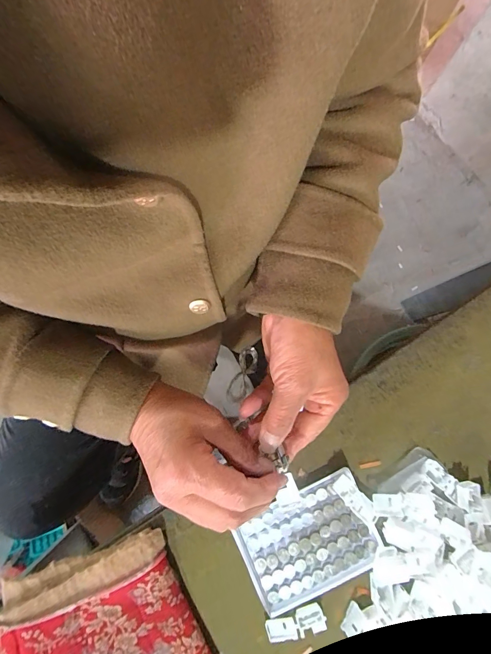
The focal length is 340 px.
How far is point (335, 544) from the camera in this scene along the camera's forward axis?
32.4cm

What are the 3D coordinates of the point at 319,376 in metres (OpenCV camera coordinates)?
(0.056, 0.037, 0.253)

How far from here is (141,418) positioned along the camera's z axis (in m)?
0.251

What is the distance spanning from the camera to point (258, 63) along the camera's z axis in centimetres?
16.4

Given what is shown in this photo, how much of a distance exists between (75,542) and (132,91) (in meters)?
0.778

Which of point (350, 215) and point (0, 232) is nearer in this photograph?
point (0, 232)

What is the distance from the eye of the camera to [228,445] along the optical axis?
9.83 inches

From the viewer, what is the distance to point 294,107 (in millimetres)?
177

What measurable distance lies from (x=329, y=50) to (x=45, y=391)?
0.887ft

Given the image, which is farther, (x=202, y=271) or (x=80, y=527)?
(x=80, y=527)

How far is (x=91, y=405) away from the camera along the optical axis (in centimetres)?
25.2

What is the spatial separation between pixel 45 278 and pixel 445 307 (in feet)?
3.230

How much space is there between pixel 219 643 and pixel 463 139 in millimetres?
1386

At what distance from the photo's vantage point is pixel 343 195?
0.255 m

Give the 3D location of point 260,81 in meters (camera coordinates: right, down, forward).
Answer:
(0.008, -0.124, 0.170)

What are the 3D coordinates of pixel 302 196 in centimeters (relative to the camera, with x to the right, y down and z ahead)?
(4.3, -9.8, 25.3)

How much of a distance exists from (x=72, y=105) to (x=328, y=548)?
1.266 ft

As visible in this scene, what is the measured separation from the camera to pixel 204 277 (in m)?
0.248

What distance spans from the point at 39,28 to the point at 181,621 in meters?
0.410

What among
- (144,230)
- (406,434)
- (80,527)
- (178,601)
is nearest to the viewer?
(144,230)

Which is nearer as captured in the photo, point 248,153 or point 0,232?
point 0,232

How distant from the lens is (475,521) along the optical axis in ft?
1.059

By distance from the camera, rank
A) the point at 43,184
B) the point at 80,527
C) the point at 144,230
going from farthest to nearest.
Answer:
the point at 80,527
the point at 144,230
the point at 43,184
